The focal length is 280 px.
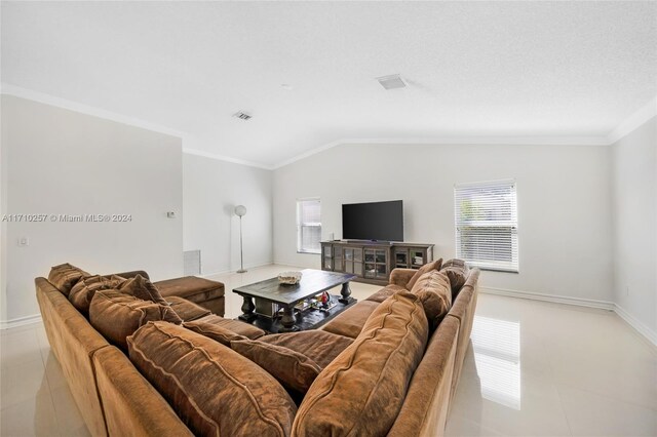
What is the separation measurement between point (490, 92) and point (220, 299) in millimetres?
3657

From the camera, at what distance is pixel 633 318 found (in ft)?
10.2

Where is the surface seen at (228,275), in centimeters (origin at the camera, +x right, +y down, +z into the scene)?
(-214, 122, 602)

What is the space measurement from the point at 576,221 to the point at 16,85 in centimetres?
717

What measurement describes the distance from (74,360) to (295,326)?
1.67 meters

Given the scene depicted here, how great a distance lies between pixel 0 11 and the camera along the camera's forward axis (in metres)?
2.27

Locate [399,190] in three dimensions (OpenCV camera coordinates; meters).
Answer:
(1.33, -0.53, 5.25)

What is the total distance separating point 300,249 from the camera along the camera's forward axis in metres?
6.84

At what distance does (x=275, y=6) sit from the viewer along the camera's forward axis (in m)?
2.09

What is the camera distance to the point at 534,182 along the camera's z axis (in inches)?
161

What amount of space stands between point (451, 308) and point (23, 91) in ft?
16.4

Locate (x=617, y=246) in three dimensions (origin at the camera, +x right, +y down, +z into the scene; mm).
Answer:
(3662, 358, 3566)

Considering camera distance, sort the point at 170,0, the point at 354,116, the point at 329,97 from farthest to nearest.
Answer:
the point at 354,116
the point at 329,97
the point at 170,0

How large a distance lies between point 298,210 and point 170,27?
4763 millimetres

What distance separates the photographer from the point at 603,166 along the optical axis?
3.71 metres

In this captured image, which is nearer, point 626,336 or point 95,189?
point 626,336

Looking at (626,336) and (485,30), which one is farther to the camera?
(626,336)

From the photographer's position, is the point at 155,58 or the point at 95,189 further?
the point at 95,189

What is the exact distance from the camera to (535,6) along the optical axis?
1.72 meters

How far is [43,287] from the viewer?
7.20 feet

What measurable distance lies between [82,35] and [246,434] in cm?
343

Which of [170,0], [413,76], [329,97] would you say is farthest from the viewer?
[329,97]

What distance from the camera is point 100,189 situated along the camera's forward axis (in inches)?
153
